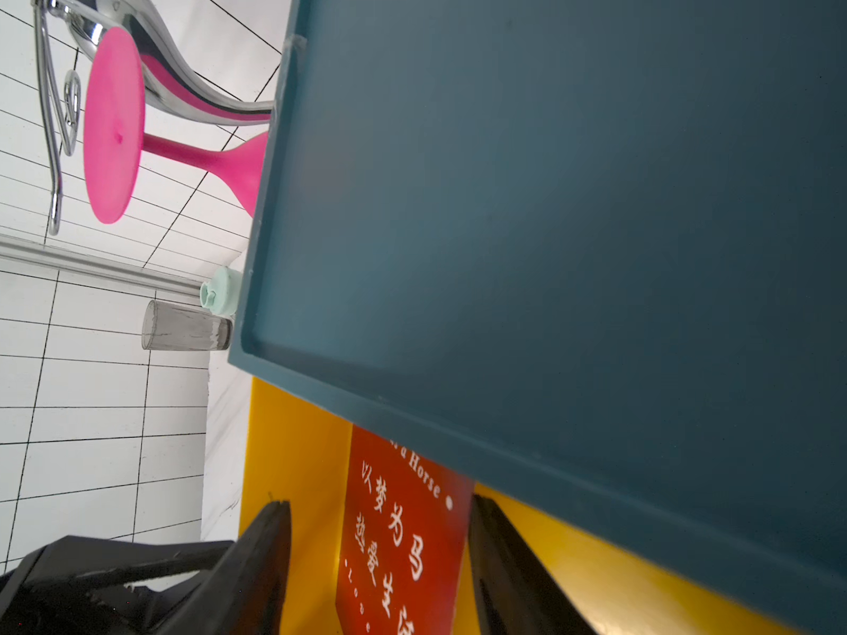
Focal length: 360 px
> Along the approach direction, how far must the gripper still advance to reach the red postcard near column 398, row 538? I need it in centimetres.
~2.7 centimetres
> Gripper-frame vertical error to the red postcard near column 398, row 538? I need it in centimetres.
4.9 centimetres down
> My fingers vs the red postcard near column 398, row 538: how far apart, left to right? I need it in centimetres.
0.7 centimetres right
